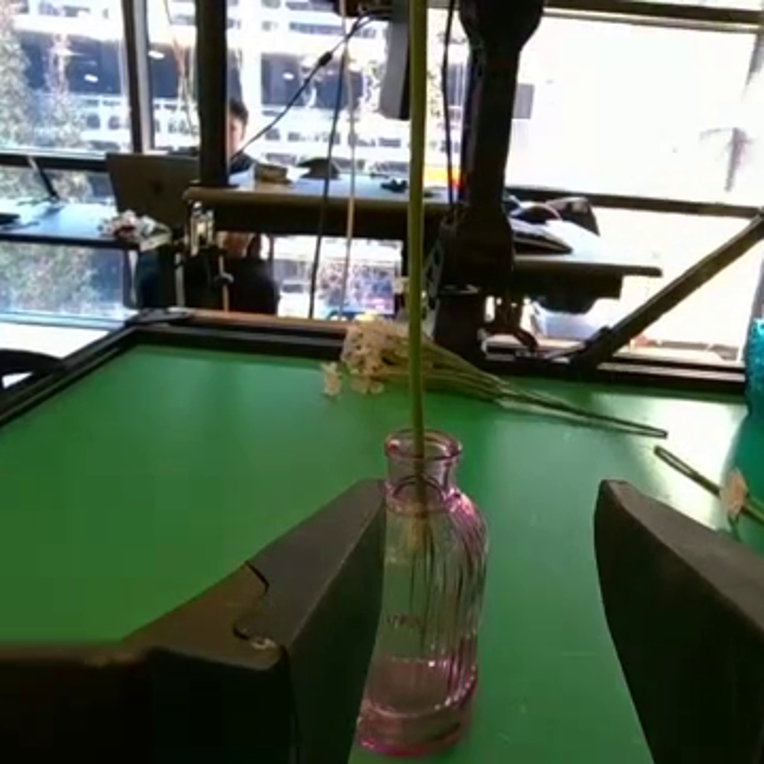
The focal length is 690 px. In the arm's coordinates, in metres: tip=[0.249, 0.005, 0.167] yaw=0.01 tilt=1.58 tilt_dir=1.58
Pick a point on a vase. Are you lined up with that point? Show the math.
Vase: at (423, 595)
Spot straight below the gripper: below the image
Error right in the image ≈ -0.007 m
Error up in the image ≈ 0.106 m
Image right, in the arm's axes = (cos(yaw), sin(yaw)) = (cos(0.01), sin(0.01)) = (1.000, 0.010)
Image up, in the arm's axes = (-sin(yaw), cos(yaw)) = (-0.010, 1.000)
Move = error right * image right + error up * image up = -0.007 * (1.000, 0.010) + 0.106 * (-0.010, 1.000) = (-0.008, 0.106) m
New position = tip + move = (0.249, 0.005) + (-0.008, 0.106) = (0.241, 0.111) m
Length of the move = sqrt((-0.008)^2 + 0.106^2) = 0.106 m
Lined up (within 0.02 m)? 0.106 >= 0.02, so no
